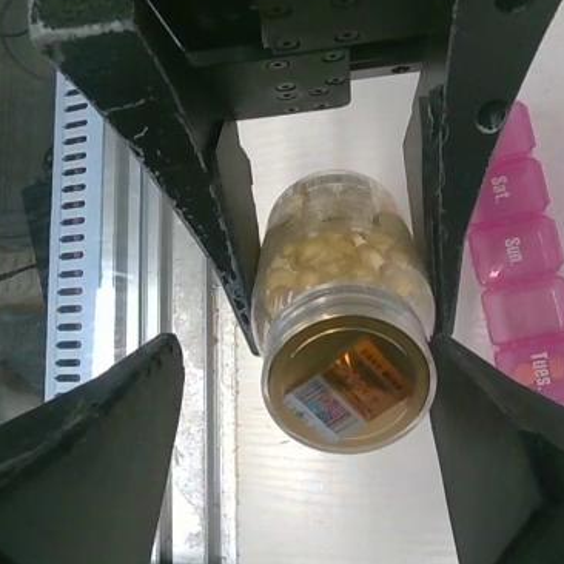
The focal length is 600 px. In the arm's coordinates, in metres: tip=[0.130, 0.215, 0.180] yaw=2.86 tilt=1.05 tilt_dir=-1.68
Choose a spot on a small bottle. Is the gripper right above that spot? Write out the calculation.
Small bottle: at (344, 305)
Going straight down, the gripper lands at: (304, 346)
Offset right in the image ≈ 0.014 m
Offset up in the image ≈ 0.008 m
Image right, in the arm's axes = (cos(yaw), sin(yaw)) = (cos(2.86), sin(2.86)) = (-0.961, 0.278)
Image up, in the arm's axes = (-sin(yaw), cos(yaw)) = (-0.278, -0.961)
Move = offset right · image right + offset up · image up = 0.014 · (-0.961, 0.278) + 0.008 · (-0.278, -0.961) = (-0.016, -0.004) m
New position = tip + move = (0.130, 0.215) + (-0.016, -0.004) = (0.114, 0.211) m
Length of the move = √((-0.016)² + (-0.004)²) = 0.016 m
Lined up (within 0.02 m)? 0.016 < 0.02, so yes
